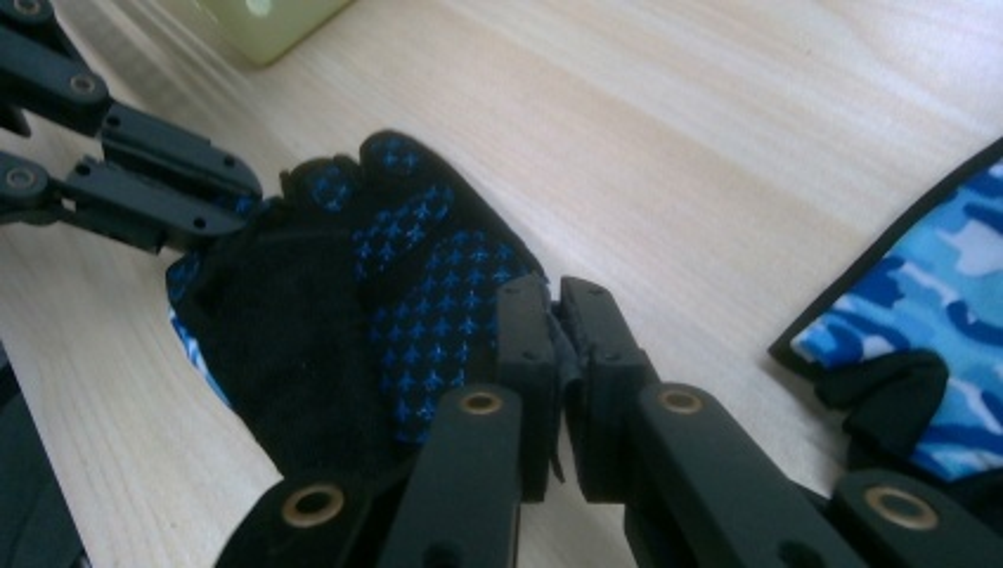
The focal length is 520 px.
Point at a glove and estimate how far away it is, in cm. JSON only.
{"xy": [332, 304], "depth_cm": 11.7}
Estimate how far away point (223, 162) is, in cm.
14.7
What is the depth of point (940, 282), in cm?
11.0
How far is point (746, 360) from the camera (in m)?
0.118
